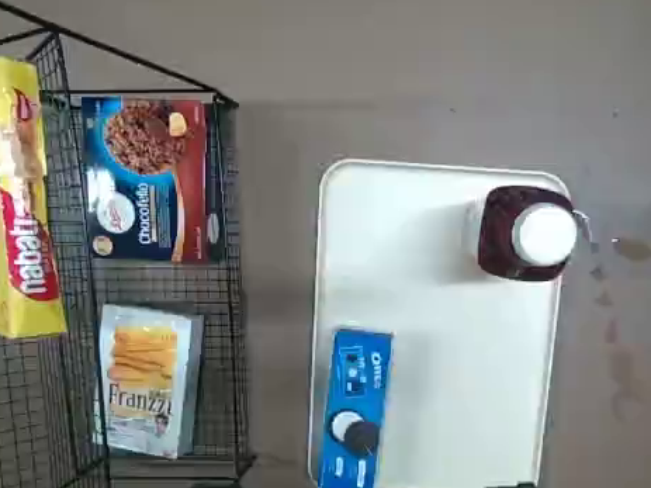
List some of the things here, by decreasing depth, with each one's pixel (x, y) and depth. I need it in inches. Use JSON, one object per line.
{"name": "white Franzzi snack bag", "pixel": [151, 357], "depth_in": 22.7}
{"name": "dark red bottle", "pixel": [516, 232], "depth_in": 14.0}

